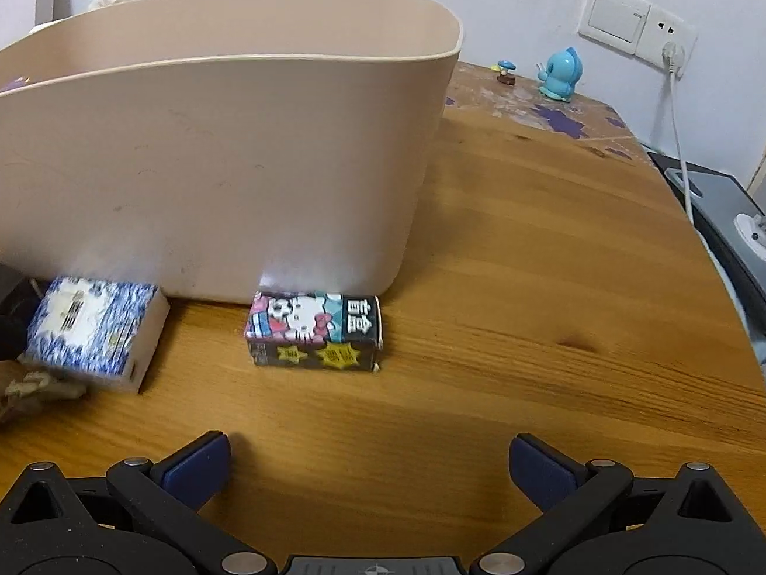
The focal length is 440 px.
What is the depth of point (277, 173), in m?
0.124
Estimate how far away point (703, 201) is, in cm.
41.5
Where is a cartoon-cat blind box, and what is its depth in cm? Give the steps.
Location: (312, 330)
Opposite edges: (246, 326), (381, 333)
Apparent size = √((381 − 246)² + (333 − 326)²) = 135 px
Real size ≈ 5.0 cm
Distance from the camera = focal length × real size ÷ apparent size = 440 × 5.0 ÷ 135 = 16.3 cm
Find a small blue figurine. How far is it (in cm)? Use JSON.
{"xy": [561, 74], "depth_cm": 41.3}
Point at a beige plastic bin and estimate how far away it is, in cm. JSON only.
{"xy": [211, 143], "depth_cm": 11.3}
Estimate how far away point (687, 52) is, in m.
0.387
